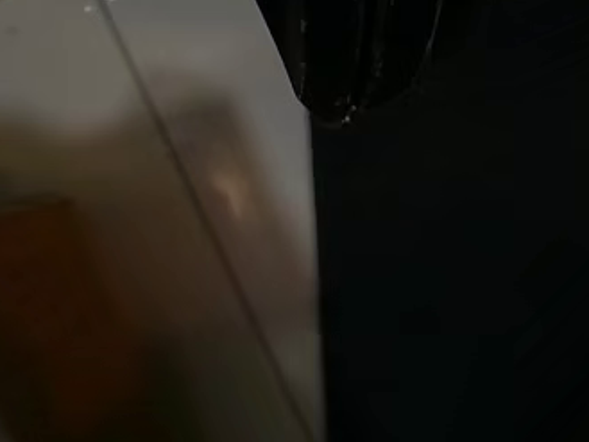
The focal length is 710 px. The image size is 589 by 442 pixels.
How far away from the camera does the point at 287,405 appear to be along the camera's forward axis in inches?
26.34

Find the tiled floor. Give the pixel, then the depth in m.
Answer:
[196, 172], 0.643 m

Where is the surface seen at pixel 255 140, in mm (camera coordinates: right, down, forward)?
(-35, -72, 633)

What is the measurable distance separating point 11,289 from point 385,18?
0.40 m

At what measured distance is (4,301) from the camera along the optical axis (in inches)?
16.36

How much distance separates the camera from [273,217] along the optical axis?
64.1cm

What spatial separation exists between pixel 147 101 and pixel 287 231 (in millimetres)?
174

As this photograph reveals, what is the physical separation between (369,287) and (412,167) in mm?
114

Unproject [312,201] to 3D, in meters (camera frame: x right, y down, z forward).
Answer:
(0.016, -0.018, 0.635)

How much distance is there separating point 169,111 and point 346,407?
1.041 feet

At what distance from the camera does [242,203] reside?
2.106 ft

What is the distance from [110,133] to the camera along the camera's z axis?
64.5 cm

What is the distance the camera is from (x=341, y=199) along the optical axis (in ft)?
2.07

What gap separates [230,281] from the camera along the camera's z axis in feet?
2.15

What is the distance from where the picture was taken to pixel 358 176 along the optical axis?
24.66 inches
